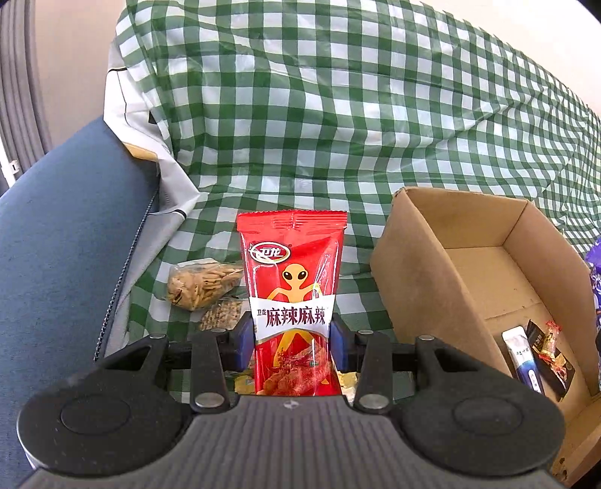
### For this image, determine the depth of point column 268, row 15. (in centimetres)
37

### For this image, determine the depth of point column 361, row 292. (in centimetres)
35

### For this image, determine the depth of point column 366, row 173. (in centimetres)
52

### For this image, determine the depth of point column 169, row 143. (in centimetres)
39

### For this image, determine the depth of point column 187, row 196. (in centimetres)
37

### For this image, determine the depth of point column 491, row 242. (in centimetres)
39

